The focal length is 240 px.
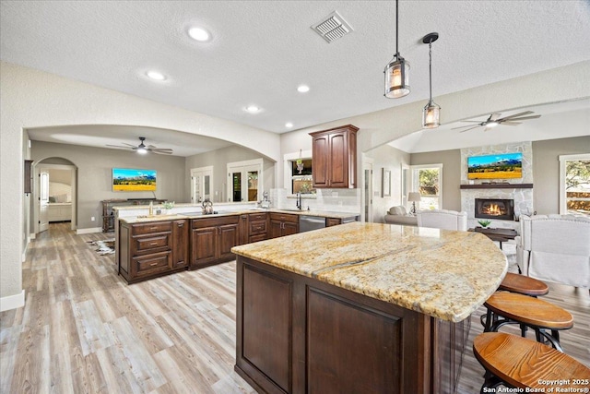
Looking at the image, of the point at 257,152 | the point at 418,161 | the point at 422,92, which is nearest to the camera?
the point at 422,92

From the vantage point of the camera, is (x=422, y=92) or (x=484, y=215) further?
(x=484, y=215)

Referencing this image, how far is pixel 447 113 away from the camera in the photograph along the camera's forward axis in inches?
132

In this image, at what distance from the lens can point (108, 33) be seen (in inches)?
81.7

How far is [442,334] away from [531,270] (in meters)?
3.18

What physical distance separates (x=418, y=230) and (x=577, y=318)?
1847 millimetres

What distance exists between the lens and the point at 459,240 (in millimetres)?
1853

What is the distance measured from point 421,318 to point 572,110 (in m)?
7.17

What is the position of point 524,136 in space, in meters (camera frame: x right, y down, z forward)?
(6.04, -1.60, 6.27)

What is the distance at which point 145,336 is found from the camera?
211 cm

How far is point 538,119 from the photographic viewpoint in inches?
224

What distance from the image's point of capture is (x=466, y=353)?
6.29 feet

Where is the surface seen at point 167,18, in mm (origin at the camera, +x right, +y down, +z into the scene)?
(-1018, -1418, 1897)

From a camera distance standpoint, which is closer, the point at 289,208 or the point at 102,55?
the point at 102,55

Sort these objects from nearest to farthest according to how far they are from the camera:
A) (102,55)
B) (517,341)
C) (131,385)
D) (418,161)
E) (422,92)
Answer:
1. (517,341)
2. (131,385)
3. (102,55)
4. (422,92)
5. (418,161)

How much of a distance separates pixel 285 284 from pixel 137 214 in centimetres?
373

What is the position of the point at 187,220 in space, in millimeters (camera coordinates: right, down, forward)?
(-1732, 372, 3840)

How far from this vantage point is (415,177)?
852 centimetres

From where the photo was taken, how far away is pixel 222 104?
12.5 feet

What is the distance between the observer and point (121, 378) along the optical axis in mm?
1640

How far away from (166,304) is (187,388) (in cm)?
137

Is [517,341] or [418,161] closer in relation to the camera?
[517,341]

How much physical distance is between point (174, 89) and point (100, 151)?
21.0 feet
